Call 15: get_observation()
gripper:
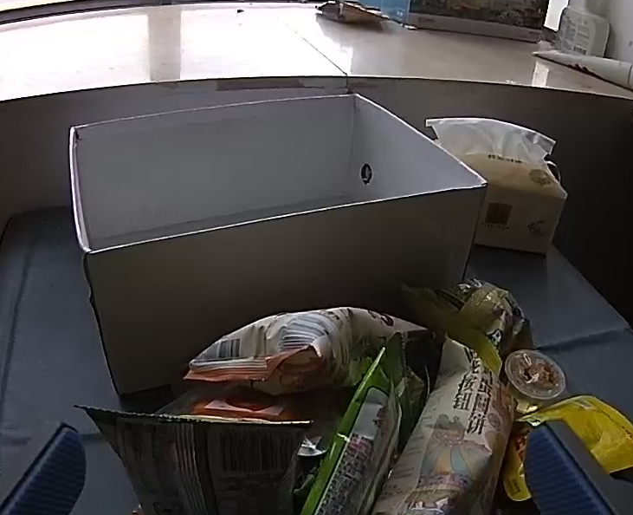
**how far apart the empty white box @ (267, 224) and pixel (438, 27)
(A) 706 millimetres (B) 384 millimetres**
A

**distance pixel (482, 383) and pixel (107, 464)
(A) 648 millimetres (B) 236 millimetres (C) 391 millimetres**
B

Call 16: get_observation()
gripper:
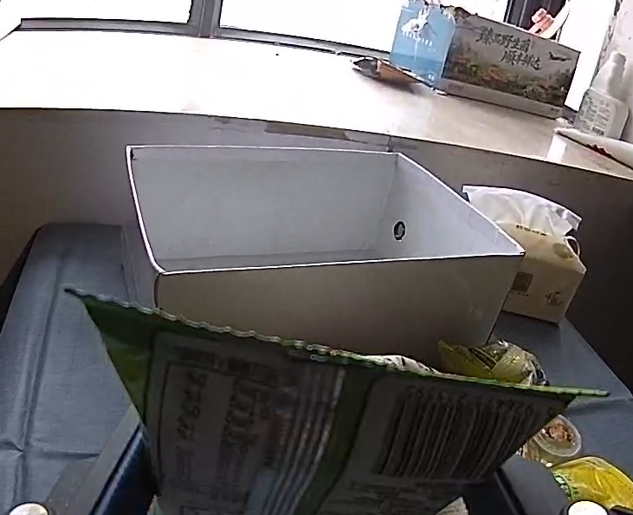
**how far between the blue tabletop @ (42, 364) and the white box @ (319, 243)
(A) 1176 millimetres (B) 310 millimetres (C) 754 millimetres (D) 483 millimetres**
B

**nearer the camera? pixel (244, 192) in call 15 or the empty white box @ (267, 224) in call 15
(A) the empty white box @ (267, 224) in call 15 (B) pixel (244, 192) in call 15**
A

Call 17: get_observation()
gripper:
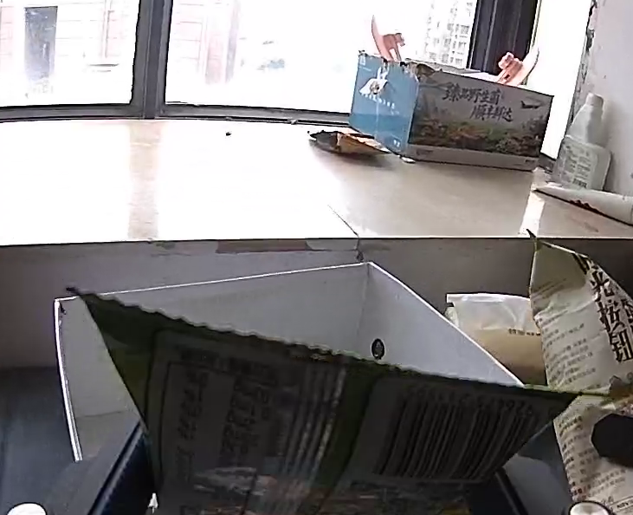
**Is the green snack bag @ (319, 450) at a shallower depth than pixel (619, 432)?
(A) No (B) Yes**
B

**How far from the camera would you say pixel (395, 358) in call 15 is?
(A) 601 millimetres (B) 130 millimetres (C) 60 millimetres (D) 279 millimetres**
D

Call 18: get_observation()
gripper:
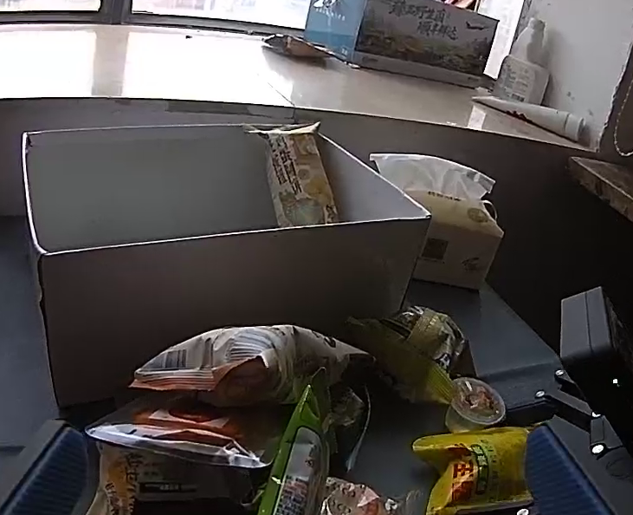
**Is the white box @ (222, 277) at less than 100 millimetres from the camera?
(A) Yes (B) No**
B

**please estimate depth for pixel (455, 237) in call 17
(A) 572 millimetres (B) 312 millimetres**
A

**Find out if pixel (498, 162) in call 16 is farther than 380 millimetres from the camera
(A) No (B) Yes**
B

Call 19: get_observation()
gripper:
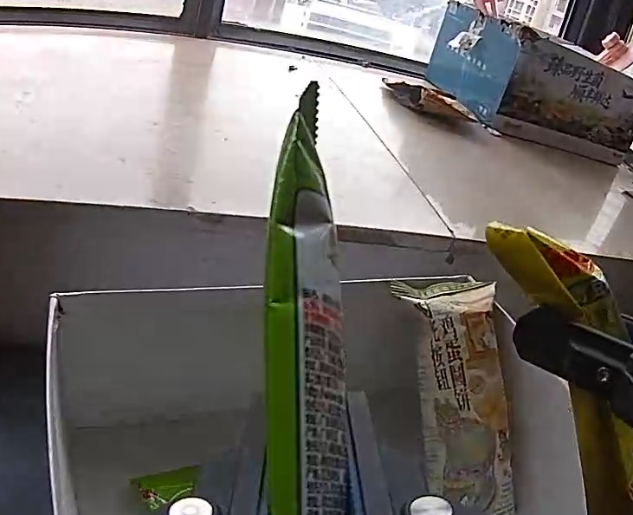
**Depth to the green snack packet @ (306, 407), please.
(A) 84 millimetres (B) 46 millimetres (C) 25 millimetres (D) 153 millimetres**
A

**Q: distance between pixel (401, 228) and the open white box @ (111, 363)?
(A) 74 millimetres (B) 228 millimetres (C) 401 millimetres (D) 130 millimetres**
B

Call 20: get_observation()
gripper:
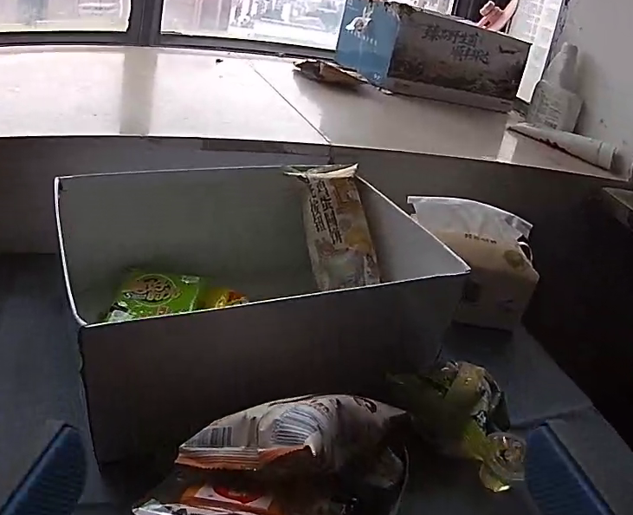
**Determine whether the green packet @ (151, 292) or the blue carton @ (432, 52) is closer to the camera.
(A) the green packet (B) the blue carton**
A

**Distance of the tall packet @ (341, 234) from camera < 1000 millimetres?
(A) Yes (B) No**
A

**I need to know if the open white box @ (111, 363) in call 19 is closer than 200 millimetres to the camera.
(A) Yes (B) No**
B

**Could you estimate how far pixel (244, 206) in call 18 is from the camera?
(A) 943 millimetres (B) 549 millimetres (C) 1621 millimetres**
B

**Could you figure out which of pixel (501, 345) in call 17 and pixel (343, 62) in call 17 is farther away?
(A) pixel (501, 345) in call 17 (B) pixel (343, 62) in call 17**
B

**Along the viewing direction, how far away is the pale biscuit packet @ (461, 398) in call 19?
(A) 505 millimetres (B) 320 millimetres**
B

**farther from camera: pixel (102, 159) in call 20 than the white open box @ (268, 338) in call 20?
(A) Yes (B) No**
A

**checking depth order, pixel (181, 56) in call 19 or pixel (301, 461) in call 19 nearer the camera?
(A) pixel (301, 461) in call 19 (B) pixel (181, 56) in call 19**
A

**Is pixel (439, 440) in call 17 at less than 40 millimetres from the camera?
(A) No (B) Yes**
A

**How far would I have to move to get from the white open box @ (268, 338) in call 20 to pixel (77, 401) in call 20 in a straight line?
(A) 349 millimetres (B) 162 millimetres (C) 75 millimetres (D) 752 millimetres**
B

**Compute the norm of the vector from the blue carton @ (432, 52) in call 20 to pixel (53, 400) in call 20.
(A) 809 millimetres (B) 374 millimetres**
A

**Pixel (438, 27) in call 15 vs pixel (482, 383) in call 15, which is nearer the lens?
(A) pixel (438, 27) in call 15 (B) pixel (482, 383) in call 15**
B

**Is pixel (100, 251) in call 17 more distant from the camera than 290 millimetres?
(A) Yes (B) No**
A

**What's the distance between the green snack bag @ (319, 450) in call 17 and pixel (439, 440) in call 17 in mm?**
19 millimetres

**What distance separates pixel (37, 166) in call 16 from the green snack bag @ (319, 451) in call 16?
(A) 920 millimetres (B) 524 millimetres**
B

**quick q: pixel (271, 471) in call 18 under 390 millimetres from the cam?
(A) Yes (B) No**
A

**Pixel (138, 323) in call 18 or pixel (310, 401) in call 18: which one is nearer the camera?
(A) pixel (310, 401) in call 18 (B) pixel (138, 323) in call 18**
A

